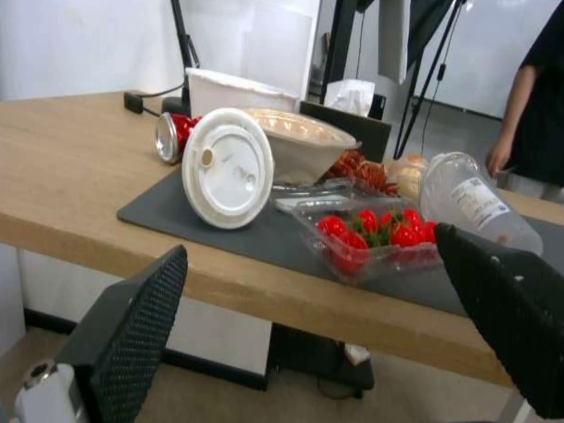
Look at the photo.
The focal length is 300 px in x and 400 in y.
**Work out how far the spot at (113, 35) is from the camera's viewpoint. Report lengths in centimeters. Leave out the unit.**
80.4

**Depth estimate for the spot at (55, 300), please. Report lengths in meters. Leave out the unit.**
1.053

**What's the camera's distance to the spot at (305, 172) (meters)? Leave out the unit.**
0.423

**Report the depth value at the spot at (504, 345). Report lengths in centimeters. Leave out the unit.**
8.0

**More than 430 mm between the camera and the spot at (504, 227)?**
no

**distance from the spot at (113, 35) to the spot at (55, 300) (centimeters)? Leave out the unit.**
73.0

